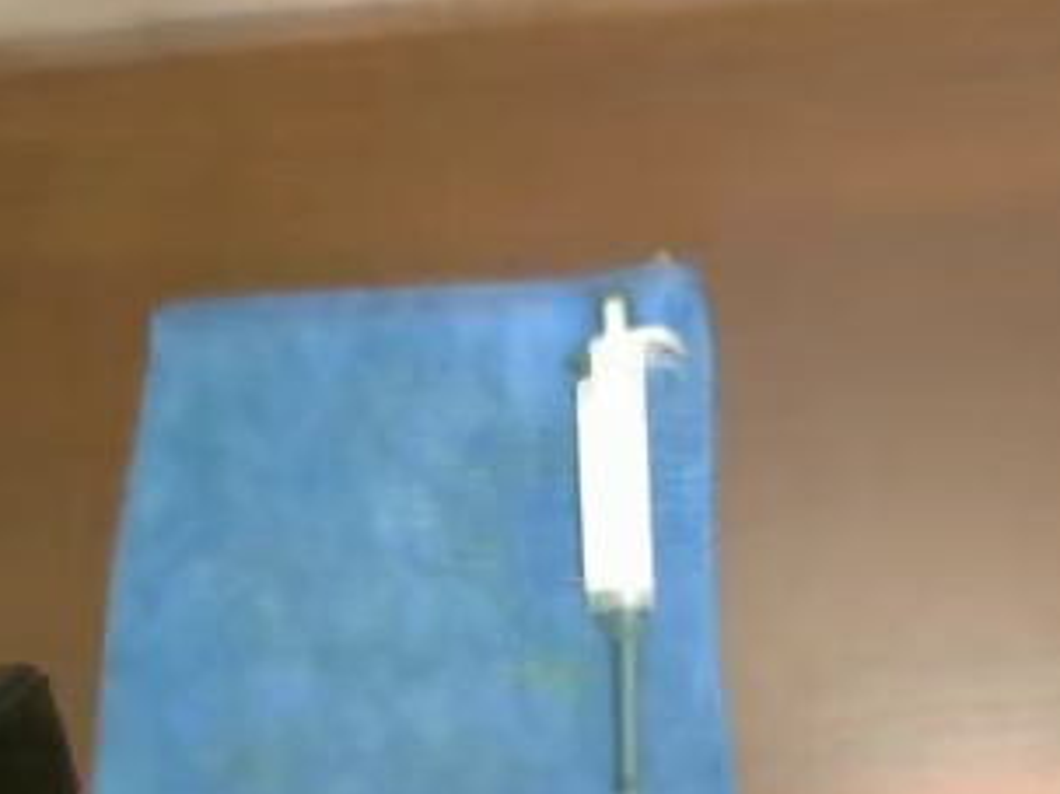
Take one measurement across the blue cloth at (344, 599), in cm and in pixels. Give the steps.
Real span ≈ 28.5 cm
Endpoints: (110, 599), (718, 599)
Apparent span = 718 - 110 = 608 px
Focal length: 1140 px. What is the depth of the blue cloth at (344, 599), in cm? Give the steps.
Depth = focal length * real span / apparent span = 1140 * 28.5 / 608 = 53.4 cm
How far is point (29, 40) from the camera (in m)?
0.66
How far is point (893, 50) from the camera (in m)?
0.61
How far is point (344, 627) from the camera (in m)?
0.52
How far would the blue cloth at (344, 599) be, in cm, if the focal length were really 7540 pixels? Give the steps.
Depth = focal length * real span / apparent span = 7540 * 28.5 / 608 = 353.4 cm
